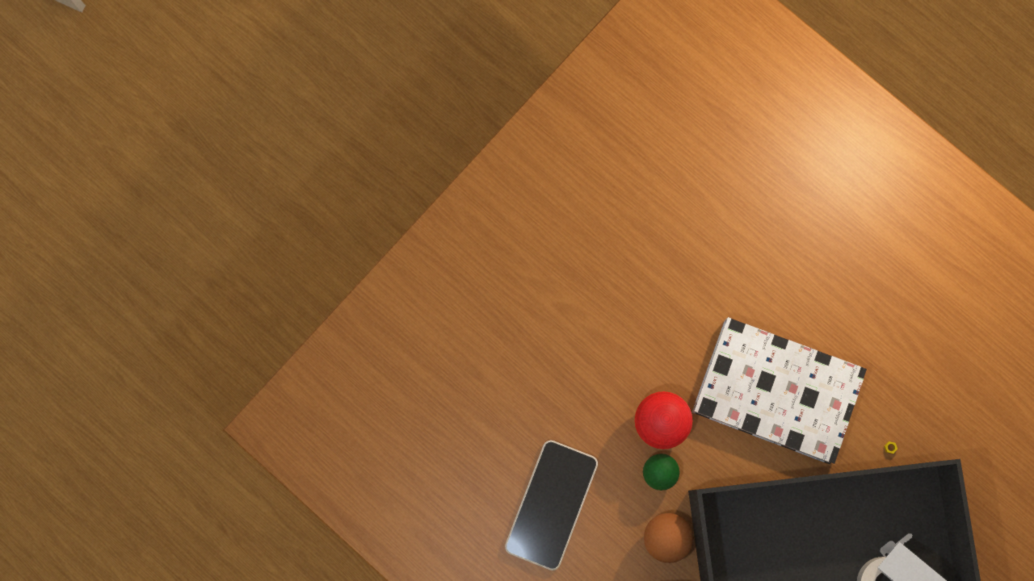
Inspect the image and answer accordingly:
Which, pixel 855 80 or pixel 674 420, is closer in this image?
pixel 674 420

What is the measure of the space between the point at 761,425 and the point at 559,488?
0.812 feet

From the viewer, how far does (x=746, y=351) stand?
5.177 ft

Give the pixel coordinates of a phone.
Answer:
(551, 505)

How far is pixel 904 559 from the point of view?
59.57 inches

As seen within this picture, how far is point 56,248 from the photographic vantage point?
229.4 centimetres

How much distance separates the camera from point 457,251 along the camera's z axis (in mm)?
1621

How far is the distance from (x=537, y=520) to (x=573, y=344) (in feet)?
0.700

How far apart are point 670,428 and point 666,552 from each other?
14.0cm

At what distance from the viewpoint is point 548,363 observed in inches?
62.98

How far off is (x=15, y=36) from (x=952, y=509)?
1750 millimetres

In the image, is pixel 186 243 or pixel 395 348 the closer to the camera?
pixel 395 348

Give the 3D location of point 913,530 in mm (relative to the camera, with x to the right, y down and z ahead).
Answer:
(464, 281, 1566)

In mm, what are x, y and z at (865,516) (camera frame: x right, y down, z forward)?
(409, 265, 1569)

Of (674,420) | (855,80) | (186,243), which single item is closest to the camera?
(674,420)

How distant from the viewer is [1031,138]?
2328 millimetres

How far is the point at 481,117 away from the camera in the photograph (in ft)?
7.651

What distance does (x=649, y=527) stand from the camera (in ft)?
5.023
